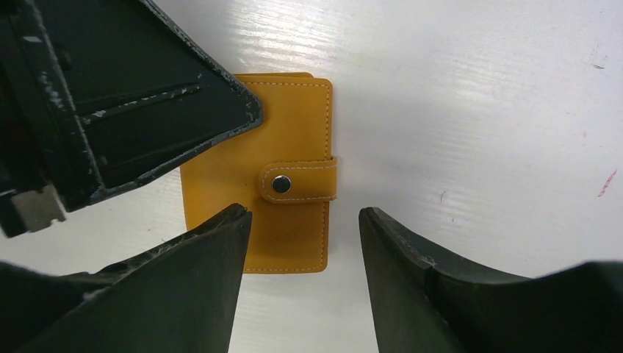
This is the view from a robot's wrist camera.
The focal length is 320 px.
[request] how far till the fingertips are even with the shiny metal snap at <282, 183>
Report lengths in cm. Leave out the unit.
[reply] 1.7
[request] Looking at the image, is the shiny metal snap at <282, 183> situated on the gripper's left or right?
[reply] left
